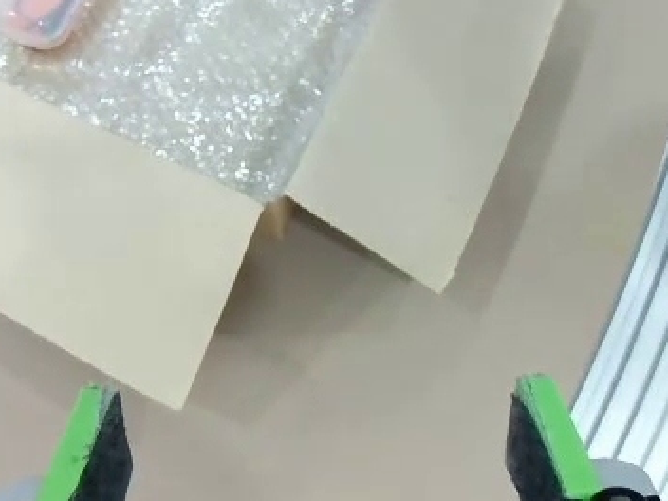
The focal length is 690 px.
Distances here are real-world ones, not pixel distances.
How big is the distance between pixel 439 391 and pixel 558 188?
157mm

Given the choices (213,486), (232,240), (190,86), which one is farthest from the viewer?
(190,86)

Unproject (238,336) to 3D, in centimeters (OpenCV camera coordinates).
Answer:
(-6.0, 5.4, 42.6)

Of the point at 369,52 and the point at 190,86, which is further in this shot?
the point at 190,86

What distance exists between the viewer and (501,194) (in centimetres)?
44.6

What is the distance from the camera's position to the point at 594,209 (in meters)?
0.447

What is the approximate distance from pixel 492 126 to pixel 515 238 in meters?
0.083

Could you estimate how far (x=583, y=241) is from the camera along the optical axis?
0.443 meters

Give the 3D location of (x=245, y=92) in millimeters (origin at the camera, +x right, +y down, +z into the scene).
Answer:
(-58, -103, 440)

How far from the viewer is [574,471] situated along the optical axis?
4.14 inches

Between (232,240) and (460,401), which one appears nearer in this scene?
(232,240)

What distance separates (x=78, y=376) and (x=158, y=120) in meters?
0.174

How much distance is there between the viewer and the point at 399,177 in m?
0.363

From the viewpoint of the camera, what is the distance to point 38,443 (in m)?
0.409

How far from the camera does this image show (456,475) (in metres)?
0.417

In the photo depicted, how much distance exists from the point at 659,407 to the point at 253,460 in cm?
38.2

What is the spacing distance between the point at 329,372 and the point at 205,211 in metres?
0.141

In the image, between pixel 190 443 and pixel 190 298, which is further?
pixel 190 443

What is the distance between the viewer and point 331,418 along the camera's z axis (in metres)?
0.420

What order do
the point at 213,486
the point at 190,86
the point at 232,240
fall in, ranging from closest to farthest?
the point at 232,240
the point at 213,486
the point at 190,86

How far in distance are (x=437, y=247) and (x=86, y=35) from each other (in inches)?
11.10

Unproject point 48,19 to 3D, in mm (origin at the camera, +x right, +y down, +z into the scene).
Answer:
(-197, -157, 428)

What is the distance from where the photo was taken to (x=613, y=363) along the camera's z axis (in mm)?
580
